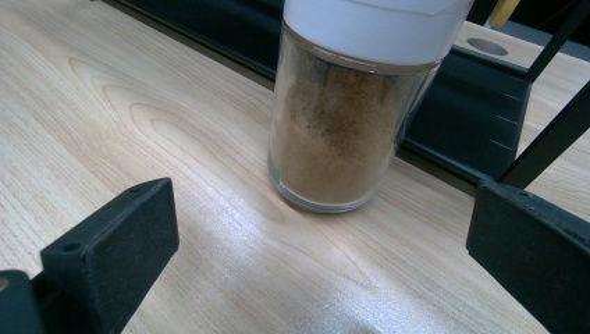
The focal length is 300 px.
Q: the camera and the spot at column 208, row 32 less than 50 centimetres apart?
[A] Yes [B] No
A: [A]
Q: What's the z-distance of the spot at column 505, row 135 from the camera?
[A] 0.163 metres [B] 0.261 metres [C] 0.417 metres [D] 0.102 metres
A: [A]
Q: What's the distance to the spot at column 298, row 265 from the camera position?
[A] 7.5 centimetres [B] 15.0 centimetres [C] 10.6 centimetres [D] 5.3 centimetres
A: [C]
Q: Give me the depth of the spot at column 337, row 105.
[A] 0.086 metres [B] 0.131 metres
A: [A]
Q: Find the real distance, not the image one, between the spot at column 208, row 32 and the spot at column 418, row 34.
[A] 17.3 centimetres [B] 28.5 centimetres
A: [A]
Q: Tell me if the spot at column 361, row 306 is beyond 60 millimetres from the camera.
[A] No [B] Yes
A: [B]
